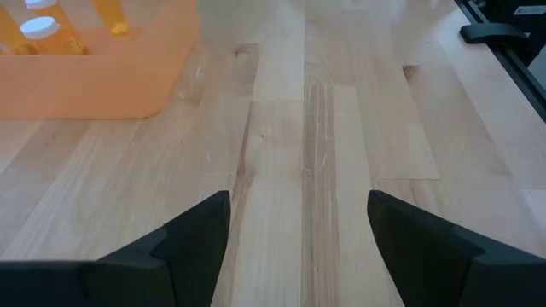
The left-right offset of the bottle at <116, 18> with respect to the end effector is 7.9 inches left.
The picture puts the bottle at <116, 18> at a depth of 12.8 inches.
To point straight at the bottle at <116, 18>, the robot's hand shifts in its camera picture up.
